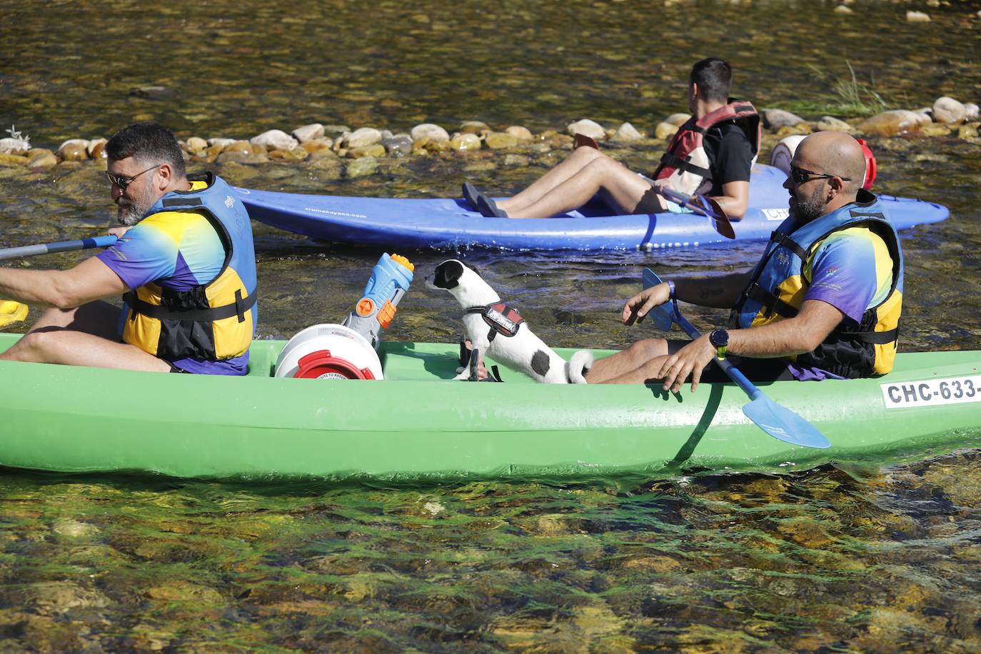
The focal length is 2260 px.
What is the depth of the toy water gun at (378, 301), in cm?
885.9
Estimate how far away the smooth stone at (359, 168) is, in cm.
1667.2
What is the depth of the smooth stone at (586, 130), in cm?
1871.9
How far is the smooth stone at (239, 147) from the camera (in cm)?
1709.4
